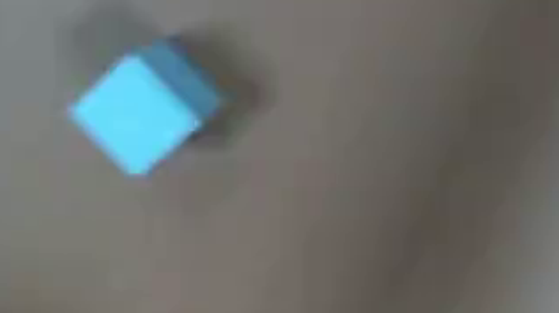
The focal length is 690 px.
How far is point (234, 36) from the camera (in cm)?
47.7
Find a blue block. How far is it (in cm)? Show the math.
Position in the image: (153, 99)
Edge pixels: (101, 148), (192, 64)
Size in pixels = sqrt((192 - 101)**2 + (148 - 64)**2) = 124 px
Real size ~ 8.1 cm
Distance = focal length * real size / size in pixels = 690 * 8.1 / 124 = 45.1 cm
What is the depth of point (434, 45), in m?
0.470
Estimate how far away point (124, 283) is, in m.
0.547
